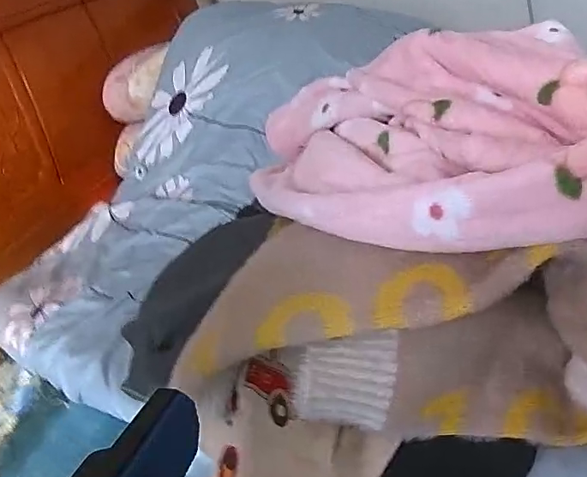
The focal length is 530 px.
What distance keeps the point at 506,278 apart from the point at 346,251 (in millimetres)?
91

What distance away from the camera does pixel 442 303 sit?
0.843ft

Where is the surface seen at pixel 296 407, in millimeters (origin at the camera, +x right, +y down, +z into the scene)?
(0, 86, 262)

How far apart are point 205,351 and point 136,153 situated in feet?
2.61

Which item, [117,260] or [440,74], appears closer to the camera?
[440,74]

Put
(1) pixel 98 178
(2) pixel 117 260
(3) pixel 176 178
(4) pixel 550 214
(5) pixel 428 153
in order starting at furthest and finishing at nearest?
(1) pixel 98 178 > (3) pixel 176 178 > (2) pixel 117 260 > (5) pixel 428 153 > (4) pixel 550 214

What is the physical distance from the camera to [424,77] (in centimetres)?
35.2

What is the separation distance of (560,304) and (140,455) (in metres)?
0.23

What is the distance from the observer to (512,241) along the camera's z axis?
0.25m

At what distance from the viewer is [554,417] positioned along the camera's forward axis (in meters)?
0.29

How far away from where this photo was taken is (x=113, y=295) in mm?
652

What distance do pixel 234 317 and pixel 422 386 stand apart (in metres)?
0.11

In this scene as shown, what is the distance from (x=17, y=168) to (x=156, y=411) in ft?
3.67

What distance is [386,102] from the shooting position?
1.186 feet

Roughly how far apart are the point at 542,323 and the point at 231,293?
19.6 cm

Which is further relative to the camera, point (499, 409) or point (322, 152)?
point (322, 152)

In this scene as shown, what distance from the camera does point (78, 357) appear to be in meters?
0.56

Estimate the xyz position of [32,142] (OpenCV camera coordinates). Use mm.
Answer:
(-594, -206, 1062)

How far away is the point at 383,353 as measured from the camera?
27.1 centimetres

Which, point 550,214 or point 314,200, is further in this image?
point 314,200

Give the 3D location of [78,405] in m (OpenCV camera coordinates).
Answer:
(-0.273, 0.198, 0.586)

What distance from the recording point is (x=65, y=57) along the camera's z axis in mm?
1123

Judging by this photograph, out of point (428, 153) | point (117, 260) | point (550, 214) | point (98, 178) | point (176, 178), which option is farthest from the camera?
point (98, 178)
